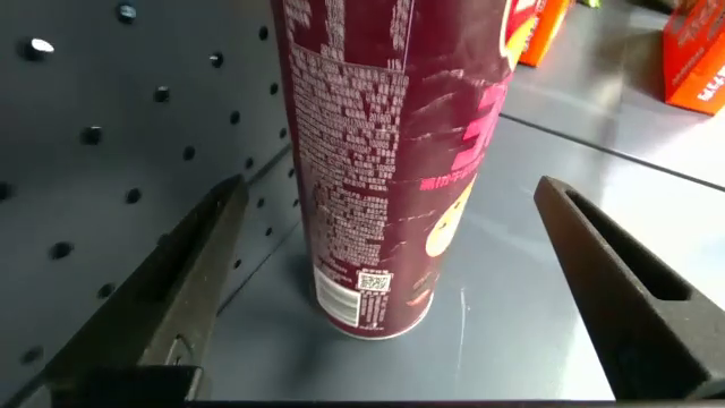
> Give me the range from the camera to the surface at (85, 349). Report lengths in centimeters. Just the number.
6.7
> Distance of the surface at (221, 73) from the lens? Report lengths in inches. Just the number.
5.3
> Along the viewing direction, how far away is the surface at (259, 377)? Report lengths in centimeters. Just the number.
16.2
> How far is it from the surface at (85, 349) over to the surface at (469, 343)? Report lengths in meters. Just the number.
0.155
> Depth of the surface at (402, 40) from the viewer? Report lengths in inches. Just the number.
2.9
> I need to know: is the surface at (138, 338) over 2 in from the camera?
yes
